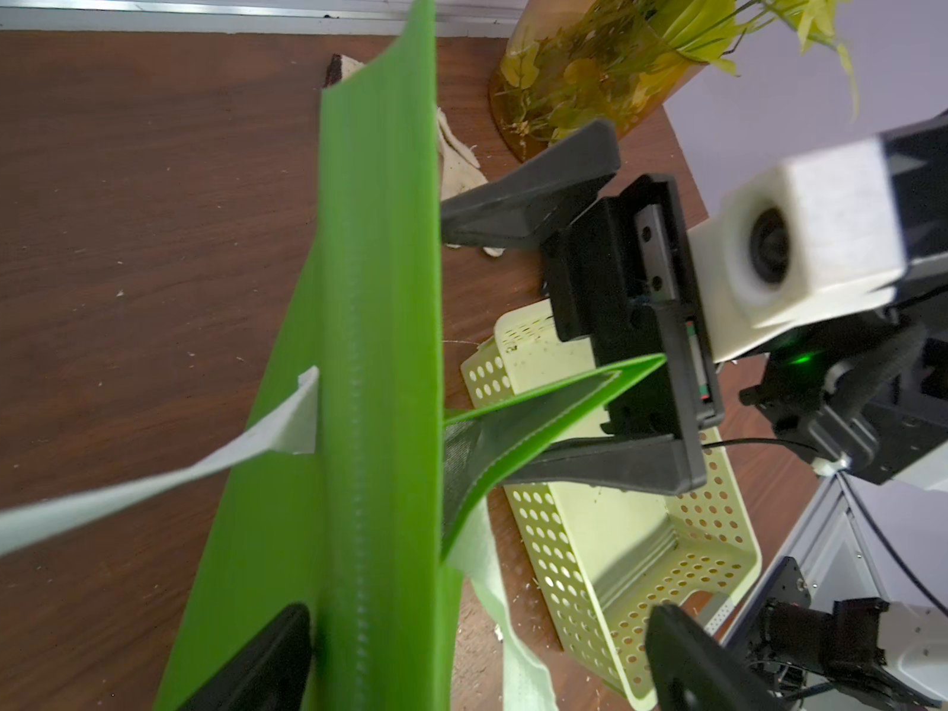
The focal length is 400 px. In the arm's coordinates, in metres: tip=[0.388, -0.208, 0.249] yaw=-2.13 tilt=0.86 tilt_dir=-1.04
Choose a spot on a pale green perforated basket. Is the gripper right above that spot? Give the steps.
Pale green perforated basket: pixel (626, 551)
Where the gripper would land: (468, 605)
Gap right in the picture ~ 0.301 m
Gap up in the picture ~ -0.028 m (as if seen from straight overhead; perspective puts the point's pixel above the landing spot)
Picture right, in the arm's axes = (cos(yaw), sin(yaw)) = (cos(-2.13), sin(-2.13)) = (-0.531, -0.848)
Picture up, in the arm's axes = (-sin(yaw), cos(yaw)) = (0.848, -0.531)
Move = gap right * picture right + gap up * picture up = 0.301 * (-0.531, -0.848) + (-0.028) * (0.848, -0.531) = (-0.184, -0.240) m
Goal = tip + move = (0.388, -0.208) + (-0.184, -0.240) = (0.204, -0.448) m
Length of the move = sqrt((-0.184)**2 + (-0.240)**2) = 0.302 m
Lined up (within 0.02 m)? 0.302 >= 0.02, so no
